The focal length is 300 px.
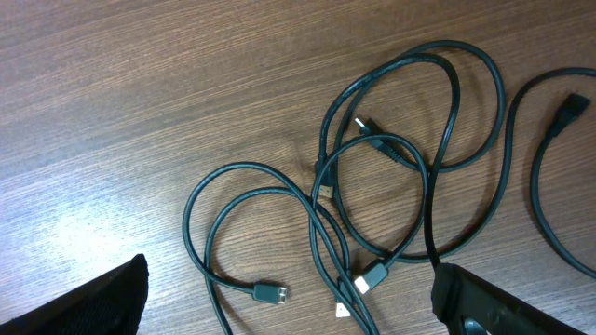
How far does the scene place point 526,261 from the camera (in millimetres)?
240

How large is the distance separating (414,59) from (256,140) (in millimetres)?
153

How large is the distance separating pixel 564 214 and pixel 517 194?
0.04 m

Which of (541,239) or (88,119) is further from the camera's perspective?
(88,119)

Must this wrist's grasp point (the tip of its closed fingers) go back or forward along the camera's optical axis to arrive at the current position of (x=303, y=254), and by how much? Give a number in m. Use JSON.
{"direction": "forward", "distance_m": 0.158}

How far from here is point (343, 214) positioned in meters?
0.25

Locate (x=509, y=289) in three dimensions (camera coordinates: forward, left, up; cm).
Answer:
(23.8, -17.1, -9.8)

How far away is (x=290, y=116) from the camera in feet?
0.89

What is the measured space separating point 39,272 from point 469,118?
0.40 m

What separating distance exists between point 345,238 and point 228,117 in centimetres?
14.8

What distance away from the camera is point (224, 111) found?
10.93 inches

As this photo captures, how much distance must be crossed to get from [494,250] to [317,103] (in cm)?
19.2

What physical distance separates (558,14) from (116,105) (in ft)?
1.36

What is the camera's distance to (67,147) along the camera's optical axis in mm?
283

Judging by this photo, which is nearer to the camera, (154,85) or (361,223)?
(361,223)

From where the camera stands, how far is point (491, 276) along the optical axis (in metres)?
0.24

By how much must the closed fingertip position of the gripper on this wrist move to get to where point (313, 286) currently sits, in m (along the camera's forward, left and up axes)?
(0.154, -0.015, -0.064)

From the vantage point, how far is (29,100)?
293 mm

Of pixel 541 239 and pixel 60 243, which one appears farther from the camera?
pixel 60 243

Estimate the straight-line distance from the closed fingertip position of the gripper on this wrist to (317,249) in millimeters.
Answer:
137

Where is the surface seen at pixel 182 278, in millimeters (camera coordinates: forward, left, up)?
(257, 96, -96)

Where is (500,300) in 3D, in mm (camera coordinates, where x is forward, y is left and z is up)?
(69, -47, -31)

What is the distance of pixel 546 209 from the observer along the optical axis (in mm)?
245

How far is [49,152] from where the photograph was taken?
0.930 feet

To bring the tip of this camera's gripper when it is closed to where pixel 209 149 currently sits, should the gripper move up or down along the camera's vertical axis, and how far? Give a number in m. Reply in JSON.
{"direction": "up", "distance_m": 0.051}
